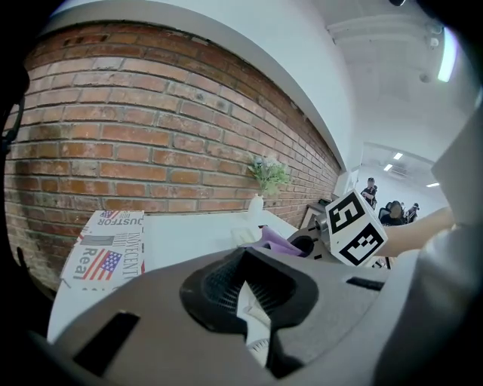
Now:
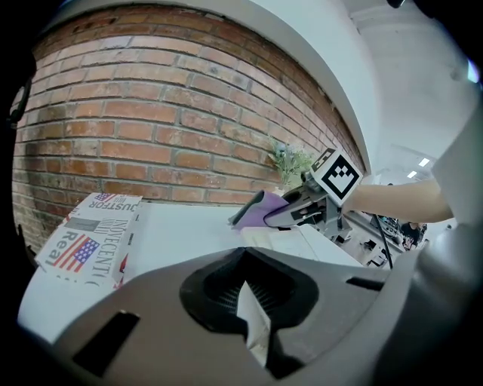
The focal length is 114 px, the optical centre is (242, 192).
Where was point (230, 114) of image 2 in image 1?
[215, 136]
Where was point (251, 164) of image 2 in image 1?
[234, 176]
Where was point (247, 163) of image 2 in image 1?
[231, 176]
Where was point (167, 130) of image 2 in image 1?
[162, 152]
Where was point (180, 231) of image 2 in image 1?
[182, 237]
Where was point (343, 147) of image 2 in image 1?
[316, 151]
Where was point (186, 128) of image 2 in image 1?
[179, 150]
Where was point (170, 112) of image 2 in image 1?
[164, 137]
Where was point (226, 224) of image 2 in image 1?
[217, 228]
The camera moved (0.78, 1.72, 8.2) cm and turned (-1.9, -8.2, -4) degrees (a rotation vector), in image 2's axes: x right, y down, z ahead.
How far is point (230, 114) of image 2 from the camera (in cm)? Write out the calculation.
In image 1: (215, 136)
Lens distortion: too large to triangulate
Estimated depth ≈ 32.5 cm
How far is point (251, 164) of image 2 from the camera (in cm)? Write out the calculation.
In image 1: (234, 176)
Lens distortion: small
Corrected for the turn = (234, 176) rotated by (1.9, 8.2, 4) degrees = (252, 172)
Parallax in y = 172 - 164 = 8 px, too small to triangulate
Estimated depth ≈ 42.7 cm
